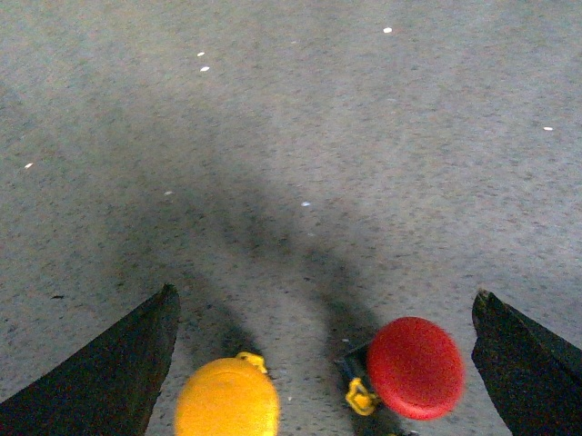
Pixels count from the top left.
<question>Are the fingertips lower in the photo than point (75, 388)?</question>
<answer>no</answer>
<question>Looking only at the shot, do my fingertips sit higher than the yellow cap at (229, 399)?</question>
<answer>yes</answer>
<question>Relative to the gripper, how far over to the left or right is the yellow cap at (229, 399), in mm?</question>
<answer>left by 30 mm</answer>
